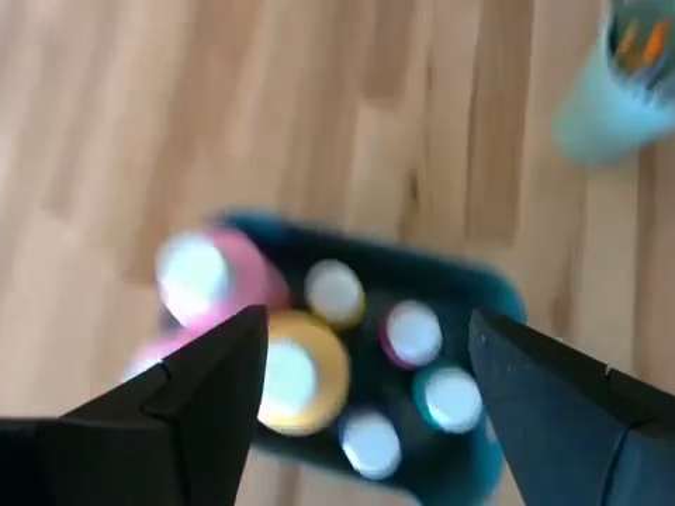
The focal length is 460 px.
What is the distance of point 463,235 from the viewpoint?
1.138 ft

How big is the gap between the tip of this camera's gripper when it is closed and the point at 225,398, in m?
0.044

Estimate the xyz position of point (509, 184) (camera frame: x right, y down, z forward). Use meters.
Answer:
(0.133, -0.053, 0.353)

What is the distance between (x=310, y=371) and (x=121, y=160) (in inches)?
11.25

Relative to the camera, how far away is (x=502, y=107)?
14.40 inches

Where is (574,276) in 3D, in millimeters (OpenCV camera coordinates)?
(175, 17, 337)

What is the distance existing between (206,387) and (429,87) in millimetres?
354

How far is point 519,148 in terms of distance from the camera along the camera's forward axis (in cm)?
35.9

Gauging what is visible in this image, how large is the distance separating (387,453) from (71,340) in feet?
0.855

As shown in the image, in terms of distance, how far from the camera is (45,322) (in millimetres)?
347

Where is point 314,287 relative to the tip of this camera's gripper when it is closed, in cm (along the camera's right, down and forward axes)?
(-2.0, -0.2, 13.2)

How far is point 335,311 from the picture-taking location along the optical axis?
0.786 ft

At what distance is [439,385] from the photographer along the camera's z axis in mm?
231

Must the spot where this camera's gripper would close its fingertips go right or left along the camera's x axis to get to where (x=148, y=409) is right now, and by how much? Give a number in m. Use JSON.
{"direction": "left", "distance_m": 0.033}

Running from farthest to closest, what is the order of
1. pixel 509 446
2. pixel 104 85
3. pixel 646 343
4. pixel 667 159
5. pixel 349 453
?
pixel 104 85 > pixel 667 159 > pixel 646 343 > pixel 349 453 > pixel 509 446

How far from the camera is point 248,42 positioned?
1.268 ft

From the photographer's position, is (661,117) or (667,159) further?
(667,159)

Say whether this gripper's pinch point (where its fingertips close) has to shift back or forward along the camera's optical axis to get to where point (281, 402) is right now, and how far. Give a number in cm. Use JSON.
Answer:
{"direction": "forward", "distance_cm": 6.0}

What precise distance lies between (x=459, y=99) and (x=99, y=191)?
30.1 centimetres

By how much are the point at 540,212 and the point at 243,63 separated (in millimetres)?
269

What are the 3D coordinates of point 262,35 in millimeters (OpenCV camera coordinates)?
(-64, -185, 387)

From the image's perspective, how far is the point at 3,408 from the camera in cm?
33.6

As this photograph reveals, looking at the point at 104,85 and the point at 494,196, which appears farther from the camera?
the point at 104,85

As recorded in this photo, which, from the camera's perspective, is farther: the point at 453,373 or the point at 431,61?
the point at 431,61

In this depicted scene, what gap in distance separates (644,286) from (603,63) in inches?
6.62

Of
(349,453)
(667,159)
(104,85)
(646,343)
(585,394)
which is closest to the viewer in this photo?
(585,394)

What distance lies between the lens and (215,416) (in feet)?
0.232
